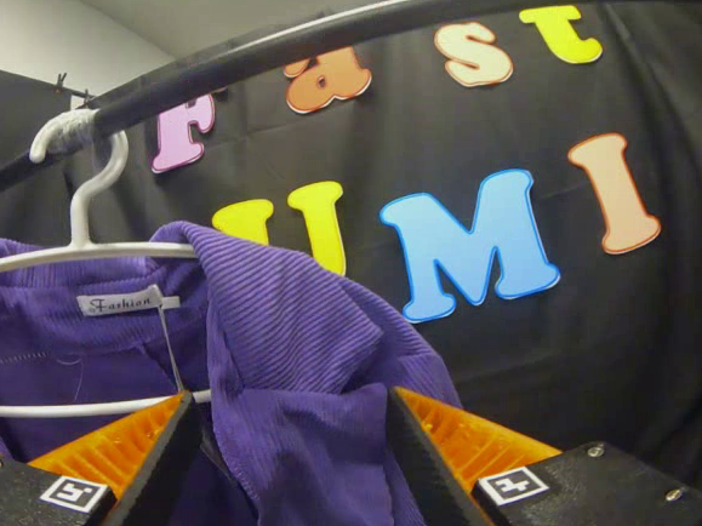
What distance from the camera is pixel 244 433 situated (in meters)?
0.167

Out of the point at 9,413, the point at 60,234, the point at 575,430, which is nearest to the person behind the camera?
the point at 9,413

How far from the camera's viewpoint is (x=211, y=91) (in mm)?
159

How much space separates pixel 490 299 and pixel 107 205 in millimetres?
1039

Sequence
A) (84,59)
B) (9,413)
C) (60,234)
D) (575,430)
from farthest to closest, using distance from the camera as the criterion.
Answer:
(84,59) → (60,234) → (575,430) → (9,413)

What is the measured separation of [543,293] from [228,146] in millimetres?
842

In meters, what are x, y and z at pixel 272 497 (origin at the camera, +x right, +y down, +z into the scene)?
(-0.034, 0.142, 0.167)

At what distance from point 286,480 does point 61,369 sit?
0.145m

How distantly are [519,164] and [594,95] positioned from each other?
1.052 feet

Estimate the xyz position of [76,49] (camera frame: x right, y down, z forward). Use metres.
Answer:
(-1.739, -1.547, 1.674)

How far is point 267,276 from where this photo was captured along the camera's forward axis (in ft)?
0.642

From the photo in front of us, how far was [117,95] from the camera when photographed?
1.011m

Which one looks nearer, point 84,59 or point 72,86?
point 72,86

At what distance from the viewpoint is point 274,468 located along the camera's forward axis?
16.9 centimetres

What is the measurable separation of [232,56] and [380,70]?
33.60 inches

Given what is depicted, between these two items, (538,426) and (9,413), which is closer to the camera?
(9,413)

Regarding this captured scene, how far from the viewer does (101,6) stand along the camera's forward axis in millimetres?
1670

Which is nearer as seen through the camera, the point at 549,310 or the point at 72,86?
the point at 549,310

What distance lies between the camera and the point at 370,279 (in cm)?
81.4

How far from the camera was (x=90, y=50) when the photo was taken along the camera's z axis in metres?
1.776

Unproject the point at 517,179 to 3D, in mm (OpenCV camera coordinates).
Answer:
(368, -190, 775)

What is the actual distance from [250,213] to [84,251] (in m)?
0.725

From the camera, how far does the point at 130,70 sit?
2.168m
